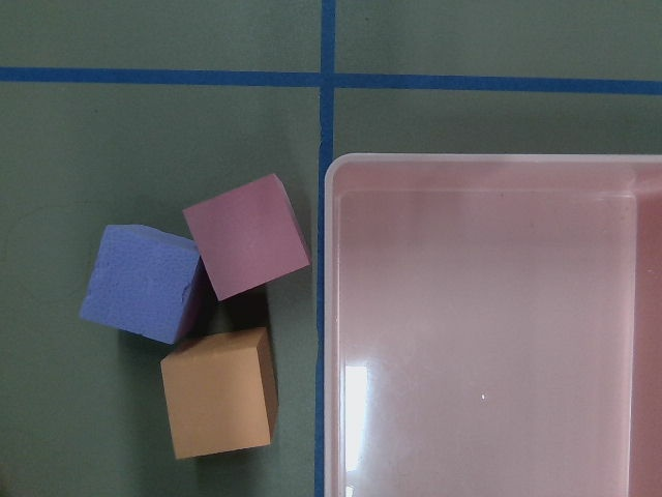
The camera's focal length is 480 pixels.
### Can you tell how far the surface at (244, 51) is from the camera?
34.1 cm

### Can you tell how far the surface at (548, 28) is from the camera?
34.6 cm

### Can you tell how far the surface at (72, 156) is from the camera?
34.1 cm

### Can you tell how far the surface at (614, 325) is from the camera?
35.5 cm

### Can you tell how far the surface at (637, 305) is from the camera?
35.1 cm

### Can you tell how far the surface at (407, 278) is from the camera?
35.0 cm

